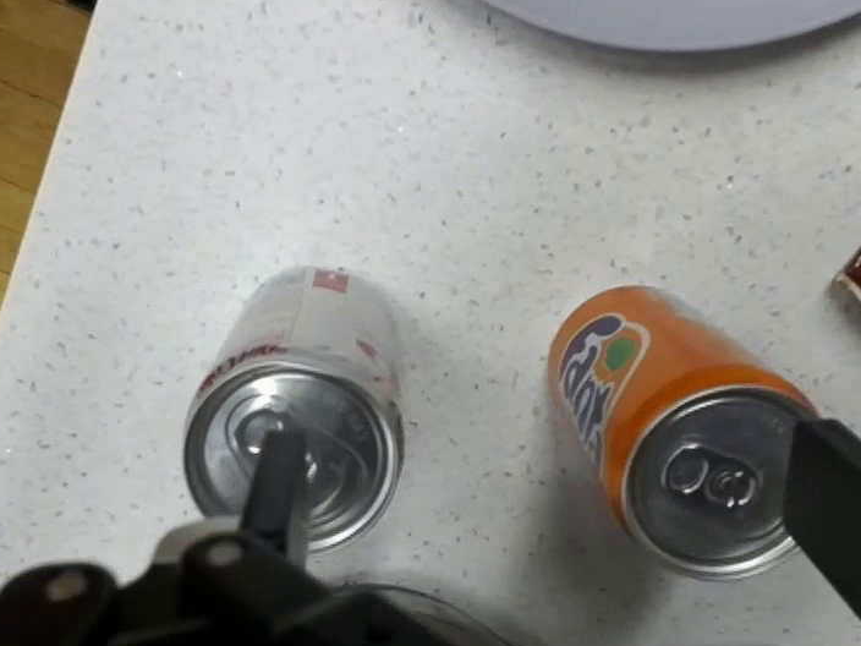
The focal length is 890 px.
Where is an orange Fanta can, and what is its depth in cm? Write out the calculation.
Pixel: (667, 363)
Edge pixels: (615, 519), (739, 348)
Apparent size = sqrt((739 - 615)^2 + (519 - 348)^2) = 211 px
Physical size ≈ 5.7 cm
Distance from the camera = focal length * physical size / apparent size = 890 * 5.7 / 211 = 24.0 cm
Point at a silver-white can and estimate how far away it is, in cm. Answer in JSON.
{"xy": [310, 321], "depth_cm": 24.2}
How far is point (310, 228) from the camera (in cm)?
31.0
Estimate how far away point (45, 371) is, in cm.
32.6
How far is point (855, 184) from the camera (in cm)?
30.4
